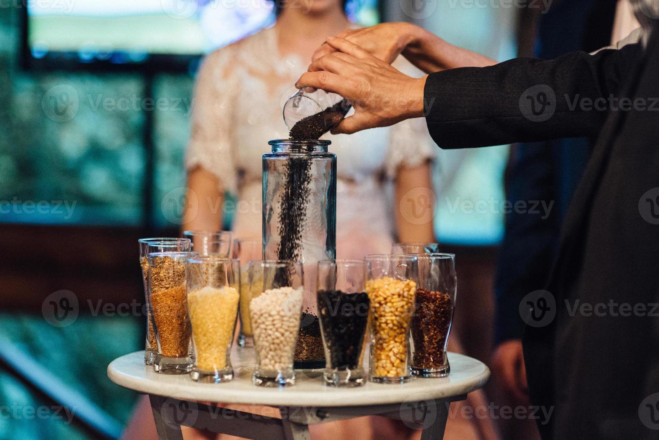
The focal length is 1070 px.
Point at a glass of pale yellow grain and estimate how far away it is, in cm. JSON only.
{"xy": [212, 315], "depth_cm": 129.6}
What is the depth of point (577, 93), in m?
1.329
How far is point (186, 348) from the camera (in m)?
1.357
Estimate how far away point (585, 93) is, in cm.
132.7
